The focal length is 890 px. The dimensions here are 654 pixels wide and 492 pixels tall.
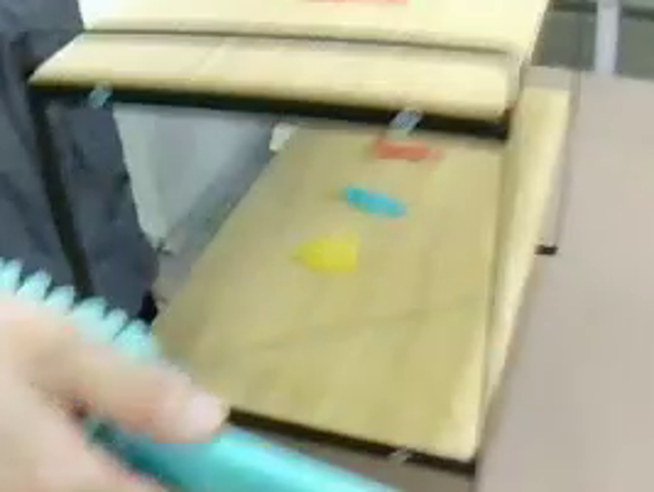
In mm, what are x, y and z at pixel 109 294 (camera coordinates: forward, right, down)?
(745, -185, 41)

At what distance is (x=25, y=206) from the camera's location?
642 millimetres

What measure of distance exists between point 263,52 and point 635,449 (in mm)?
423

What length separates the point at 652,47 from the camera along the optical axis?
3259 mm

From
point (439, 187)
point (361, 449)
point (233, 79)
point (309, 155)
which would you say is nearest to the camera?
point (233, 79)

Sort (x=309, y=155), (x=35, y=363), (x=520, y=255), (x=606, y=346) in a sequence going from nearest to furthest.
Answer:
(x=35, y=363) < (x=520, y=255) < (x=309, y=155) < (x=606, y=346)

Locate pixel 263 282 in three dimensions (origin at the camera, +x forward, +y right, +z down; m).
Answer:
(0.526, -0.037, 0.022)

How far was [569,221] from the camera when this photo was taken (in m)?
0.85

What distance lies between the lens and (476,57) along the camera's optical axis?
1.124 ft

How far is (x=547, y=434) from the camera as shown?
0.63 metres

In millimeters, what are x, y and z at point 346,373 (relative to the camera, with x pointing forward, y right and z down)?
(461, 11, 66)

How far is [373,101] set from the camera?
319 millimetres

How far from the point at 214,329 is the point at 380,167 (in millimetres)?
193

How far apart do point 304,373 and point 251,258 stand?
0.351ft

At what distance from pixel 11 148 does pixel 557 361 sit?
1.474 feet

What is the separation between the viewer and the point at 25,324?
0.886 feet

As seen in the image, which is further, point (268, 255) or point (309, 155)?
point (309, 155)

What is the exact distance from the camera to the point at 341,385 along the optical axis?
455mm

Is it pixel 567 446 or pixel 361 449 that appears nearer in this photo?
pixel 361 449

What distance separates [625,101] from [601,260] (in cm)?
34.2

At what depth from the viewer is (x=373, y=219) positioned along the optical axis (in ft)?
1.88

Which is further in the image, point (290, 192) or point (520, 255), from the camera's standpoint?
point (290, 192)

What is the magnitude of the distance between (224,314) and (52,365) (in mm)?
237
